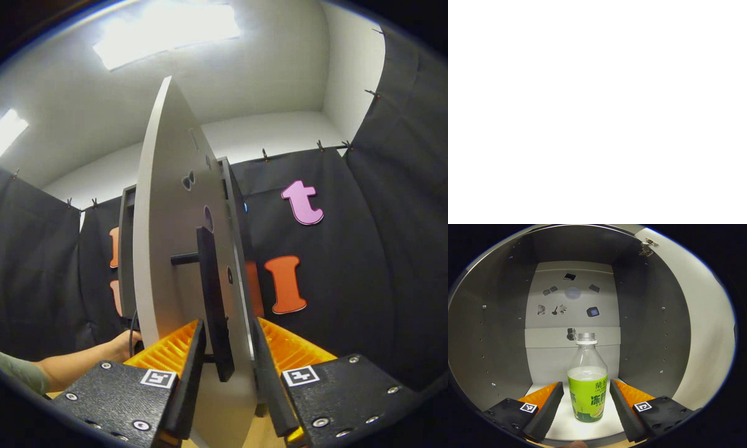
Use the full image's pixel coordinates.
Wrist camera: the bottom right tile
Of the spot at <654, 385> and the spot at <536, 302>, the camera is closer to the spot at <654, 385>.
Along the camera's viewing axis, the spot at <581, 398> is 119 mm out.
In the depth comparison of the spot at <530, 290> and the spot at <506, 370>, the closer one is the spot at <506, 370>.
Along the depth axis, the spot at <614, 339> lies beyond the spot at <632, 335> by 64 mm.
